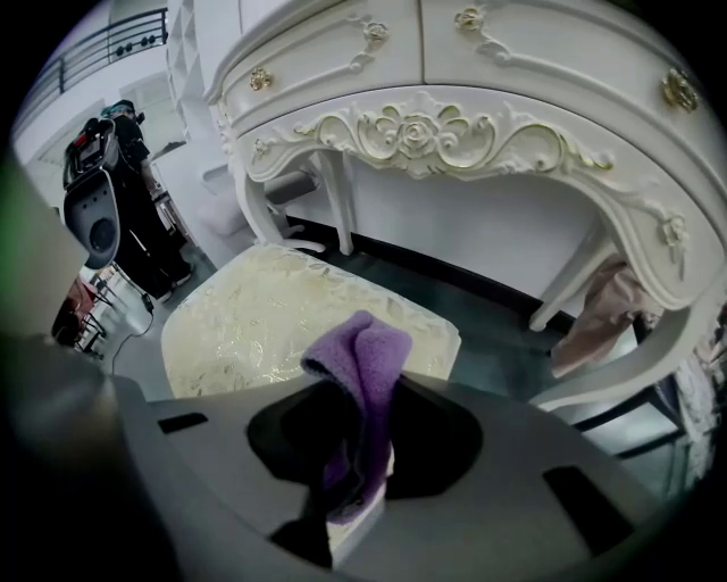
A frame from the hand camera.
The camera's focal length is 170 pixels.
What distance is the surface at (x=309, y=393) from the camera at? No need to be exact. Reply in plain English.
The range from the camera to the surface at (x=309, y=393) is 68mm.
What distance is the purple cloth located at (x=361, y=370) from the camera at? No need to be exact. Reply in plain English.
The range from the camera to the purple cloth located at (x=361, y=370) is 89mm.
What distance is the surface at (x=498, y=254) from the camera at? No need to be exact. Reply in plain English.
The range from the camera to the surface at (x=498, y=254) is 515mm.
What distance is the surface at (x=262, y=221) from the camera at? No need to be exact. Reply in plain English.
The range from the camera to the surface at (x=262, y=221) is 431mm.
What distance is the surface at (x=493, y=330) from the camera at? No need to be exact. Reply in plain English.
The range from the camera to the surface at (x=493, y=330) is 562mm.
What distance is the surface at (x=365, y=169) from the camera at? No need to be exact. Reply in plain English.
The range from the camera to the surface at (x=365, y=169) is 592mm.
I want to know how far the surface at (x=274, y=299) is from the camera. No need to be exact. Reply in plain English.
Measured from the camera, the surface at (x=274, y=299) is 172mm away.
